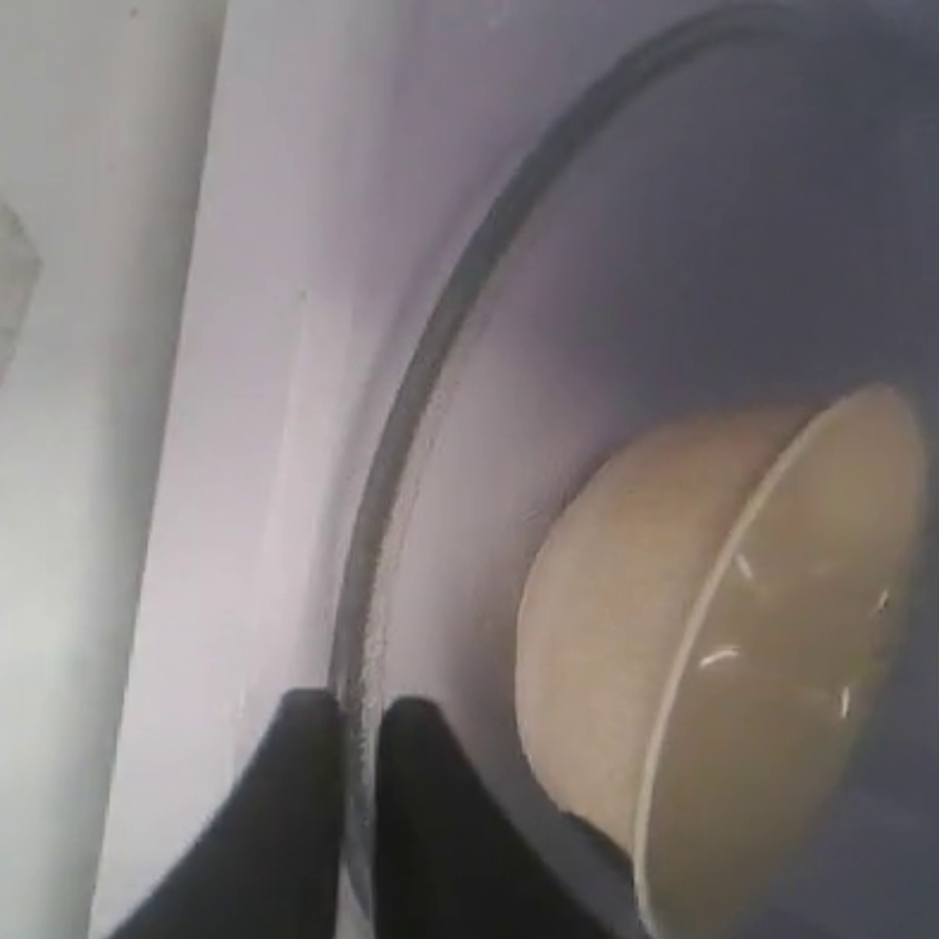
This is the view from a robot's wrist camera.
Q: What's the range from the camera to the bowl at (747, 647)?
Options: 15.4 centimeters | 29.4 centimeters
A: 29.4 centimeters
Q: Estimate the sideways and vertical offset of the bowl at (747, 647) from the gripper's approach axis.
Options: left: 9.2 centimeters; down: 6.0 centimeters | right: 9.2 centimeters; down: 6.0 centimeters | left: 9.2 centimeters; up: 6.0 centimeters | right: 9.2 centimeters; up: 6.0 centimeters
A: right: 9.2 centimeters; down: 6.0 centimeters
